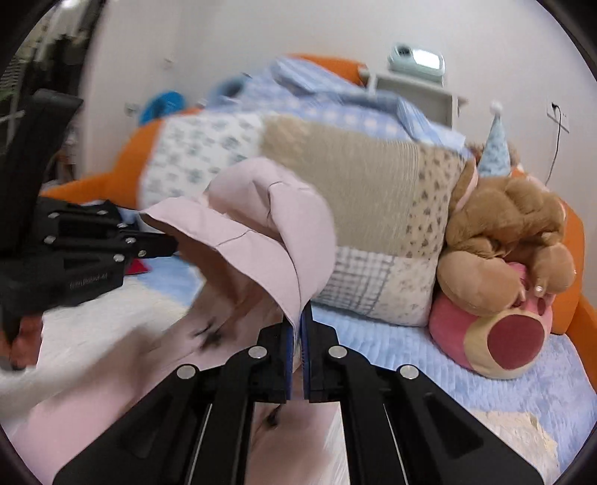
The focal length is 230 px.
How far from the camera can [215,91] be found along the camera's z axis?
0.770 metres

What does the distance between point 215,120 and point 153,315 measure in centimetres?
46.6

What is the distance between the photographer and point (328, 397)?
67mm

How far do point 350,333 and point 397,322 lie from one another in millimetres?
112

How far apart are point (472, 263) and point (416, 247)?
0.110 metres

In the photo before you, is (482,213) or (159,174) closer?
(482,213)

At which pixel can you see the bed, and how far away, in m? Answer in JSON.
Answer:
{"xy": [413, 346], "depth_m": 0.374}

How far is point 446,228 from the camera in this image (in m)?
0.358

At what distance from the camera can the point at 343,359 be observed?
7.6 cm

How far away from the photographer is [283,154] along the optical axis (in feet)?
1.305

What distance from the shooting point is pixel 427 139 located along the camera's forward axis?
43.8 cm

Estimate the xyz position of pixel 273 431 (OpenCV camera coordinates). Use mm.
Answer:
(-28, 196, 188)

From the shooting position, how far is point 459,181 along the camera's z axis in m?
0.335

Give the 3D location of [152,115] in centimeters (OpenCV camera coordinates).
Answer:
(-83.6, -76.1, 94.9)

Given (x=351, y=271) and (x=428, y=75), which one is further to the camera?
(x=428, y=75)

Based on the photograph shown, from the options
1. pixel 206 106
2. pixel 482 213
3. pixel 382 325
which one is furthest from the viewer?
pixel 206 106

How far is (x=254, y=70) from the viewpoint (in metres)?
0.779

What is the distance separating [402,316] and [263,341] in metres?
0.400
